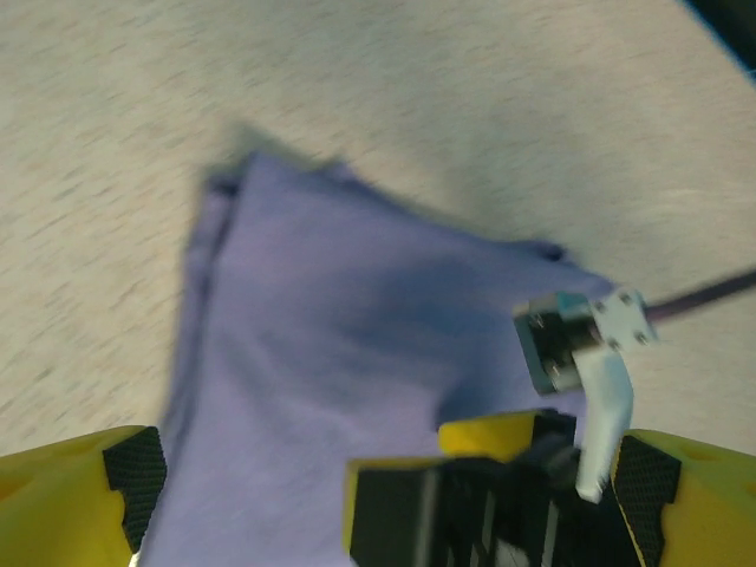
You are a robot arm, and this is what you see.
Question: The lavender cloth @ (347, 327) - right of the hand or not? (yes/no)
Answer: No.

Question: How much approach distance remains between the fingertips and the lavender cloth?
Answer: ~16.8 cm.

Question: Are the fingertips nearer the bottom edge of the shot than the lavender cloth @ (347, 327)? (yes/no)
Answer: Yes.

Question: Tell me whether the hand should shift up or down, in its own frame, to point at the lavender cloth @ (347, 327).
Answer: Down.

